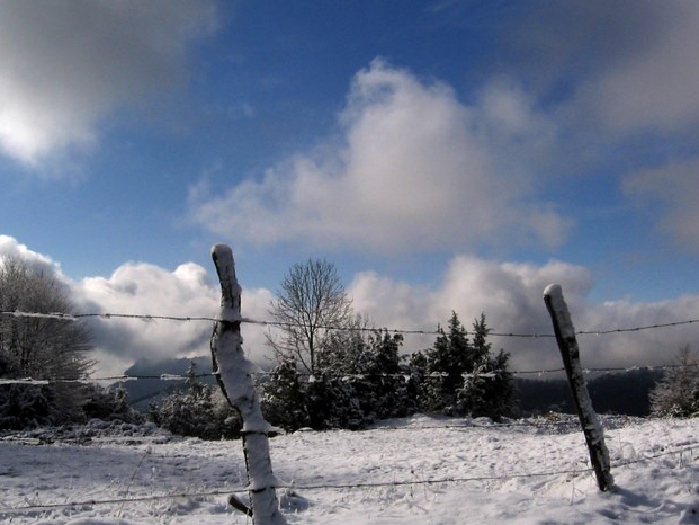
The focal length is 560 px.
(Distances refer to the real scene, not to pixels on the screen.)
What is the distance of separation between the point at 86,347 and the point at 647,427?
3172cm

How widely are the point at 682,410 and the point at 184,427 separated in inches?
1412

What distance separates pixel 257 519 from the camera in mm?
4682

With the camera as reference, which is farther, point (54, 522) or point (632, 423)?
point (632, 423)

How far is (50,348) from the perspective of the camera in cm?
3265

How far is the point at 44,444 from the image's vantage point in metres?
15.9

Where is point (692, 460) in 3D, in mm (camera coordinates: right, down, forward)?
(4568, 2636, 7267)

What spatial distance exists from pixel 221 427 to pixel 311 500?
32.5 meters

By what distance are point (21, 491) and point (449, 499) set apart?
770 cm

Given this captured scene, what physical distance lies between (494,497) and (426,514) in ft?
2.92

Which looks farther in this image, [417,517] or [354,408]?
[354,408]

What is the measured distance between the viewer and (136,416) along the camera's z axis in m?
42.0

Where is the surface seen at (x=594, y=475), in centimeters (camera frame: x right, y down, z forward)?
(282, 246, 630)

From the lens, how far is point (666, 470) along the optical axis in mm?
6217

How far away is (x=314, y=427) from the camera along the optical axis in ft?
95.8

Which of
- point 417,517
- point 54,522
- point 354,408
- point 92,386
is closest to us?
point 54,522

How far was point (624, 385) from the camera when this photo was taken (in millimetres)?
51048

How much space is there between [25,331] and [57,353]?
6.96 ft

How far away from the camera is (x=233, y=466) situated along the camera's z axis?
12730 mm

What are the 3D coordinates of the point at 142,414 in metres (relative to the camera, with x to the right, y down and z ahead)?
(-18.11, 13.34, 49.18)

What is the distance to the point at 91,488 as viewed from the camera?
985 centimetres

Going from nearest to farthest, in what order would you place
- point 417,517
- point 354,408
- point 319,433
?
point 417,517 < point 319,433 < point 354,408

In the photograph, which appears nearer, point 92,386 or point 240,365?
point 240,365
